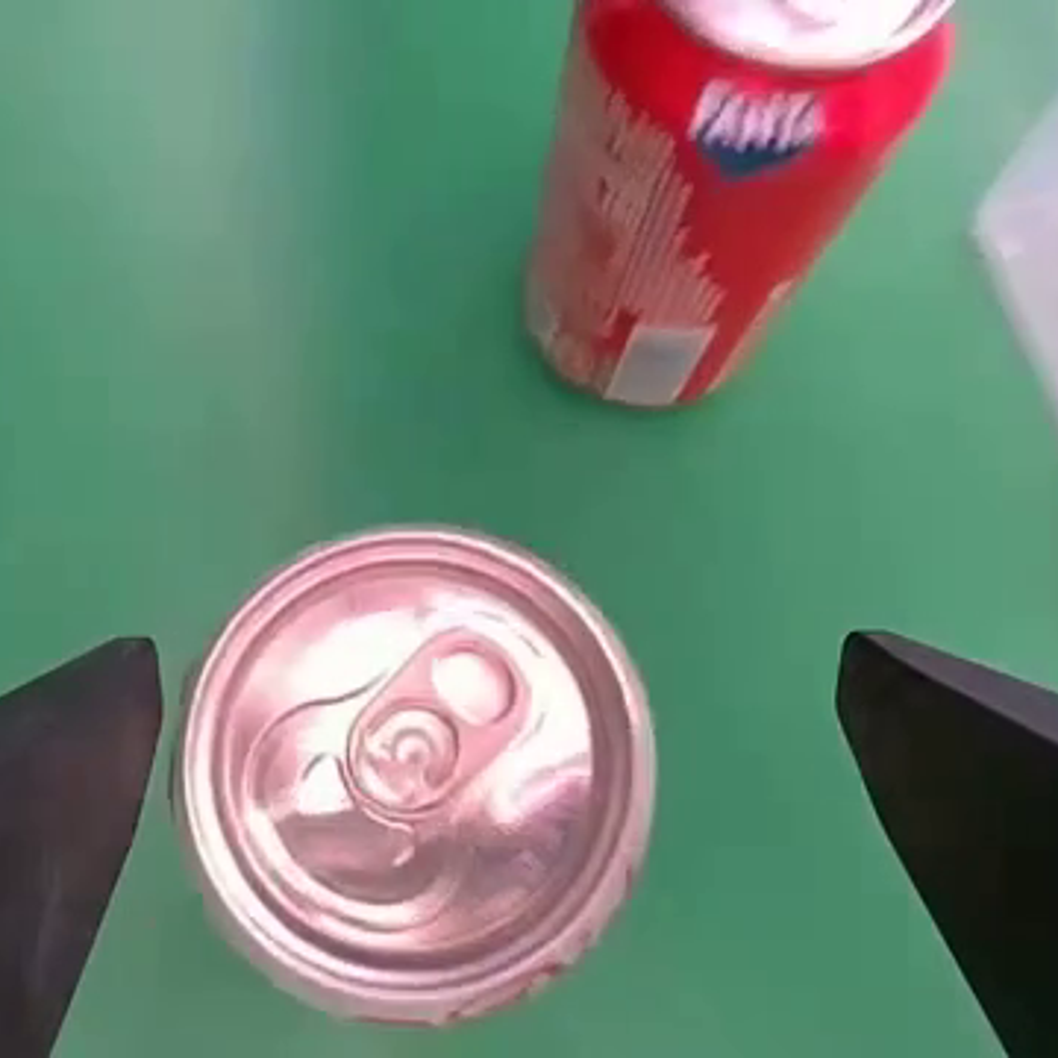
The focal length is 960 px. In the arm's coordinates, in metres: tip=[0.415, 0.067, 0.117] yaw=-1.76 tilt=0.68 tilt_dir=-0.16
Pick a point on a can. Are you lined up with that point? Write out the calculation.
Can: at (415, 768)
Spot straight below the gripper: (519, 710)
Gap right in the picture ≈ -0.013 m
Gap up in the picture ≈ -0.007 m
Picture right, in the arm's axes = (cos(yaw), sin(yaw)) = (cos(-1.76), sin(-1.76)) = (-0.188, -0.982)
Picture up, in the arm's axes = (-sin(yaw), cos(yaw)) = (0.982, -0.188)
Move = gap right × picture right + gap up × picture up = -0.013 × (-0.188, -0.982) + (-0.007) × (0.982, -0.188) = (-0.004, 0.014) m
Target = tip + move = (0.415, 0.067) + (-0.004, 0.014) = (0.411, 0.081) m
Length of the move = √((-0.004)² + 0.014²) = 0.015 m
Lined up (within 0.02 m)? 0.015 < 0.02, so yes
